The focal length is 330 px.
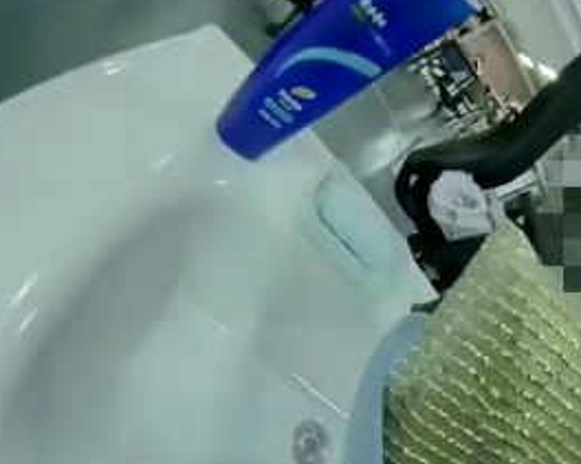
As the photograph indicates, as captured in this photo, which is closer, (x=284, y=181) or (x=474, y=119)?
(x=284, y=181)

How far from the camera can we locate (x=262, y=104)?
0.725 feet

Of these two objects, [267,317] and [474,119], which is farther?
[474,119]

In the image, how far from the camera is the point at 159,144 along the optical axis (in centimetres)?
20.8

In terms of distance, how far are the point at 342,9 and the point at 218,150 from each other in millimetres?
120

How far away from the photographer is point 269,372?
1.008 feet

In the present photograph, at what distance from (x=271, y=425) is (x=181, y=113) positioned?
0.913ft

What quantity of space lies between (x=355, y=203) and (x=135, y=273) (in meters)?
0.185

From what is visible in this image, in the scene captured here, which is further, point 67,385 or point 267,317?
point 267,317

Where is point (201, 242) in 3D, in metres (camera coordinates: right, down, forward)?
(-0.065, 0.007, 0.248)

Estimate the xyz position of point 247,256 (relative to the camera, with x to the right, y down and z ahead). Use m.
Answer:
(-0.034, 0.018, 0.263)

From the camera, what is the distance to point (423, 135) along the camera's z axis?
8.945 feet

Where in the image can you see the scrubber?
[513,394]

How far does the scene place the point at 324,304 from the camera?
281mm

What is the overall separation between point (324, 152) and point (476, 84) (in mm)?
4234

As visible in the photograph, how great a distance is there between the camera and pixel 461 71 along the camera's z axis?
3.607 m

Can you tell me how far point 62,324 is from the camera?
0.479 feet

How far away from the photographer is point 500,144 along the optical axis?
26.73 inches
